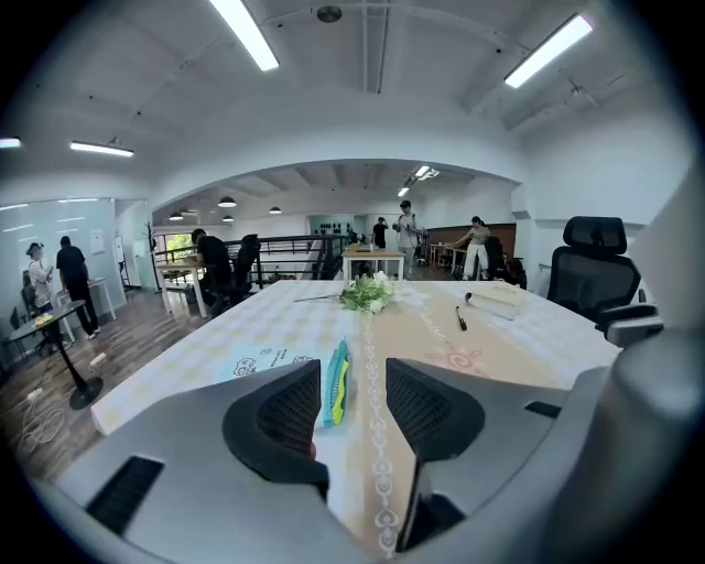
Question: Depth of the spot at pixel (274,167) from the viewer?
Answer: 201.7 centimeters

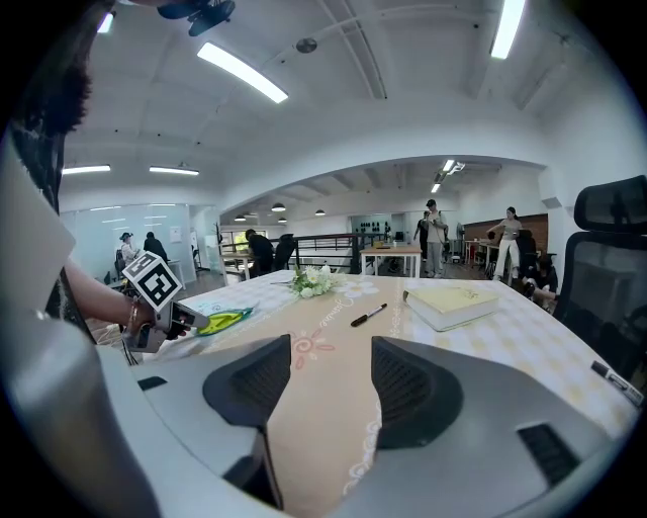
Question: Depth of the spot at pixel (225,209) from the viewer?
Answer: 375.7 centimeters

